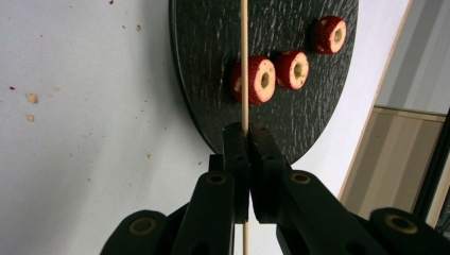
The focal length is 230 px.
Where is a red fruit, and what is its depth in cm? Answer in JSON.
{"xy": [291, 62], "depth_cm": 16.3}
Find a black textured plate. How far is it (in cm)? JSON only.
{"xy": [295, 114], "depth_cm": 20.7}
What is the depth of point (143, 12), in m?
0.11
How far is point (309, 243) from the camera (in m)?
0.05
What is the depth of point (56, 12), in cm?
9.1
